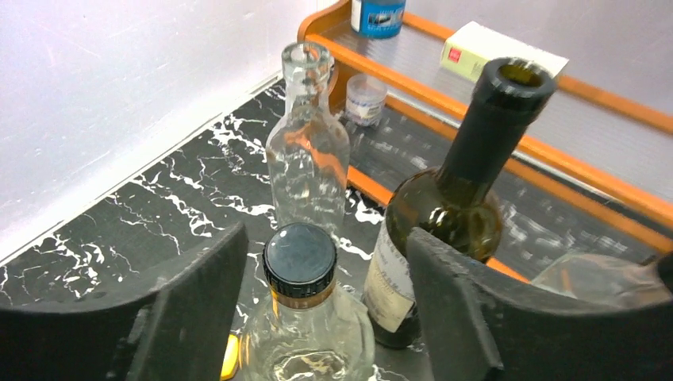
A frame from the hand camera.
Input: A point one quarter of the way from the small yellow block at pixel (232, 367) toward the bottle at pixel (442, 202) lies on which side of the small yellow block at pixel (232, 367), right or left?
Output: right
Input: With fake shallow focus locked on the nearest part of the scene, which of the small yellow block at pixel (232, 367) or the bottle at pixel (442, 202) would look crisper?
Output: the bottle
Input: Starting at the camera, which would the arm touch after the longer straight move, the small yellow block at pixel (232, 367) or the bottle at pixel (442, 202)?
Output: the small yellow block
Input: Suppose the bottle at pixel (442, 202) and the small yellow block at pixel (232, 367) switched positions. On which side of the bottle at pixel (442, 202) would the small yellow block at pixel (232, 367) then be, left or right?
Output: right
